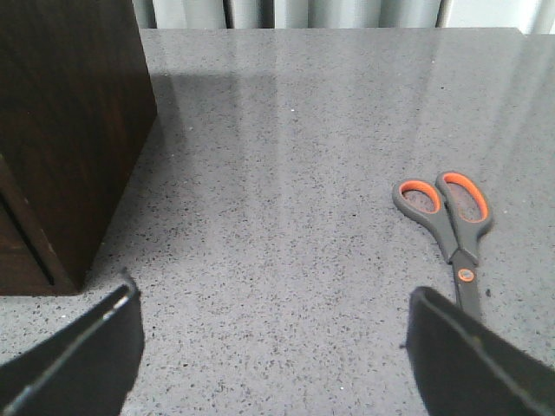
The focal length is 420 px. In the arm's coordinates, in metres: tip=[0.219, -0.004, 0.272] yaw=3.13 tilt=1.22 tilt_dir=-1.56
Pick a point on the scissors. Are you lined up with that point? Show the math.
Scissors: at (451, 230)
Spot straight below the gripper: below the image
Error right in the image ≈ 0.128 m
Error up in the image ≈ 0.168 m
Image right, in the arm's axes = (cos(yaw), sin(yaw)) = (cos(3.13), sin(3.13)) = (-1.000, 0.012)
Image up, in the arm's axes = (-sin(yaw), cos(yaw)) = (-0.012, -1.000)
Move = error right * image right + error up * image up = 0.128 * (-1.000, 0.012) + 0.168 * (-0.012, -1.000) = (-0.130, -0.166) m
New position = tip + move = (0.219, -0.004) + (-0.130, -0.166) = (0.089, -0.170) m
Distance to move = sqrt((-0.130)^2 + (-0.166)^2) = 0.211 m
Lined up (within 0.02 m)? 0.211 >= 0.02, so no
